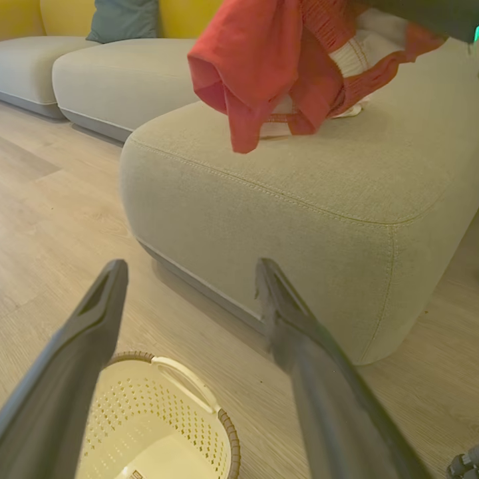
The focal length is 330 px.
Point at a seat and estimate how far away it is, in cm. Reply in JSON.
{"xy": [310, 199], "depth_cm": 39.5}
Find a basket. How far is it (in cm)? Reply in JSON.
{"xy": [150, 426], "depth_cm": 50.0}
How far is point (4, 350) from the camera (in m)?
0.650
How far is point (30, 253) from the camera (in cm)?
89.9
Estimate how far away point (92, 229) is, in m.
0.974
